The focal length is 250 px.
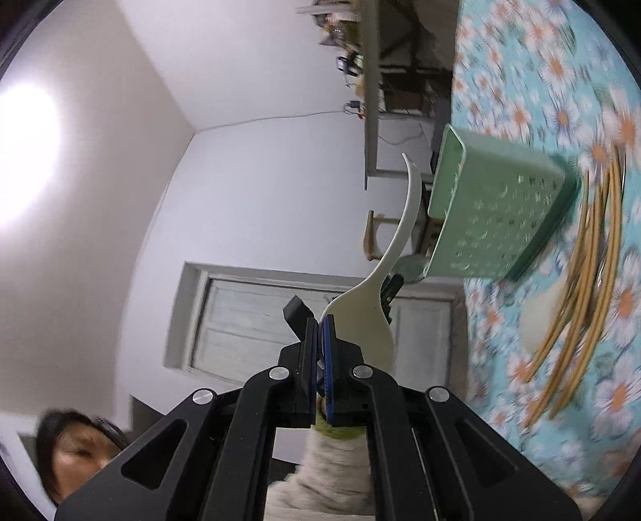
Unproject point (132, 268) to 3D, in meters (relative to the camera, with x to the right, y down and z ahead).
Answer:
(-1.804, 0.034, 1.913)

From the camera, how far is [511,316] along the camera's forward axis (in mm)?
274

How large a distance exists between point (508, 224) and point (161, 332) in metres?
2.13

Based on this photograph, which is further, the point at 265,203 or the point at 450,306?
the point at 265,203

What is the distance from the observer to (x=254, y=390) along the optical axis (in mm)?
68

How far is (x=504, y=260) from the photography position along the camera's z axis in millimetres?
245

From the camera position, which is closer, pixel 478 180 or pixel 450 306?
pixel 478 180

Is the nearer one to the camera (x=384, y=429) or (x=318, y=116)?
(x=384, y=429)

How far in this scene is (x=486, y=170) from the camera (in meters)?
0.16

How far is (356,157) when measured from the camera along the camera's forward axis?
74.15 inches

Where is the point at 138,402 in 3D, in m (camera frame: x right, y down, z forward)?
(-1.648, 1.262, 1.548)

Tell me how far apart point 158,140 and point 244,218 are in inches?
59.29

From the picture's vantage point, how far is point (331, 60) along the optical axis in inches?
60.99

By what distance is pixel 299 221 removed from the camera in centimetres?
175.8

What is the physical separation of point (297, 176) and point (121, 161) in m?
1.73

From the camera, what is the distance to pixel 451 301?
164.5cm

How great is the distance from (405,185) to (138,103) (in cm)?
268.0
